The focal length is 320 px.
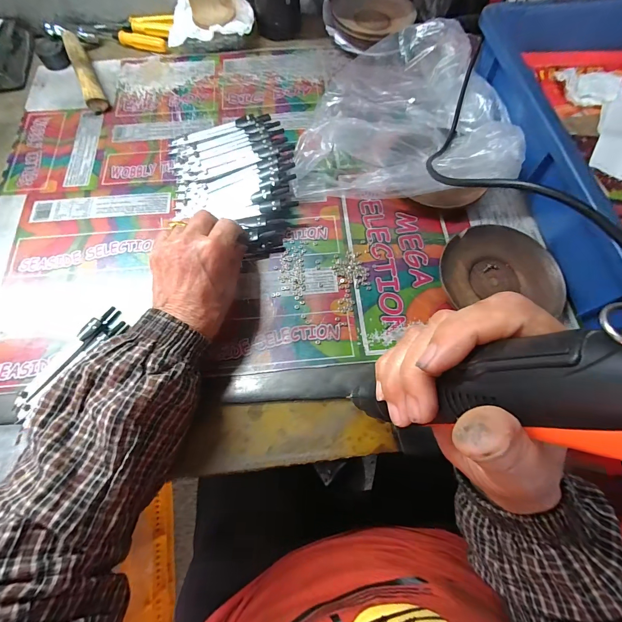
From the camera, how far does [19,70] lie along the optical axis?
0.429 m

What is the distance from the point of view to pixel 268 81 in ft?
1.421

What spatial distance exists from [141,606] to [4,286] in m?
0.554

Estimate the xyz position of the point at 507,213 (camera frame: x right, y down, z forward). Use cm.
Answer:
(22.0, -11.0, 35.4)

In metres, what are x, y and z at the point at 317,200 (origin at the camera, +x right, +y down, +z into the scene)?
(0.007, -0.126, 0.362)

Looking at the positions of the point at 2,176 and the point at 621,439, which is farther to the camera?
the point at 2,176

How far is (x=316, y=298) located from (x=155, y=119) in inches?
12.83

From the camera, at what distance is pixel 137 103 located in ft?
1.375

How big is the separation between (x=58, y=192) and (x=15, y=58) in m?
0.235

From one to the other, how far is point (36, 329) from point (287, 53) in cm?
47.4

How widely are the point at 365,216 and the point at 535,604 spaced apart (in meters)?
0.337

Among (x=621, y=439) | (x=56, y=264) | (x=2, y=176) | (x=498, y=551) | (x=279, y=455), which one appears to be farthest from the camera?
(x=2, y=176)

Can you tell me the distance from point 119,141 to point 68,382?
32.8 centimetres

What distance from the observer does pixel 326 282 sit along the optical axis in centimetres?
32.5

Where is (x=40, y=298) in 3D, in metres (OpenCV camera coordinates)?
(-0.270, -0.013, 0.316)

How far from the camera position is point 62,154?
1.280ft

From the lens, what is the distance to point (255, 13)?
44.8cm

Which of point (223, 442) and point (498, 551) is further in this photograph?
point (223, 442)

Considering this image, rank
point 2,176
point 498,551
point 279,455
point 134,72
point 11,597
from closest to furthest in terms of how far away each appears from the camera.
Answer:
1. point 11,597
2. point 498,551
3. point 279,455
4. point 2,176
5. point 134,72

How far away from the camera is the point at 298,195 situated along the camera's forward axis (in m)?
0.342

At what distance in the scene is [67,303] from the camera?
0.315 m

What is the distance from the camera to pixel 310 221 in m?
0.351

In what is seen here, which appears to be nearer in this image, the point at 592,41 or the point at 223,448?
the point at 223,448
